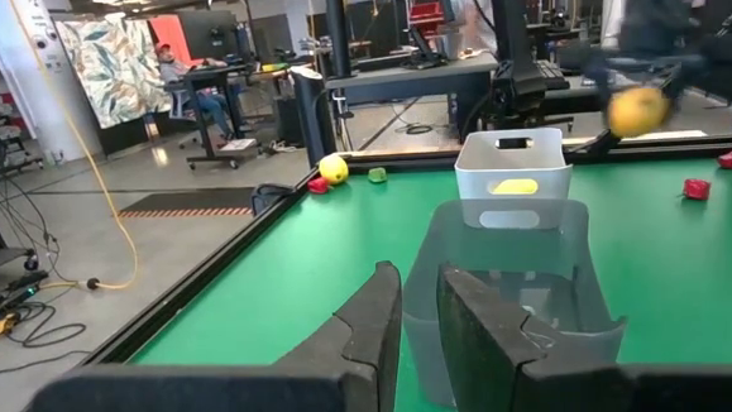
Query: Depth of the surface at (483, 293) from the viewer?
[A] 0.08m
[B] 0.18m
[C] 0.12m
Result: A
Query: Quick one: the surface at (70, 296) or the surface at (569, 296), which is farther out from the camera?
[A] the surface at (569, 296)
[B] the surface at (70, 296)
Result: B
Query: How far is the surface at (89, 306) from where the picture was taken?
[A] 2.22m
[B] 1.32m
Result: A
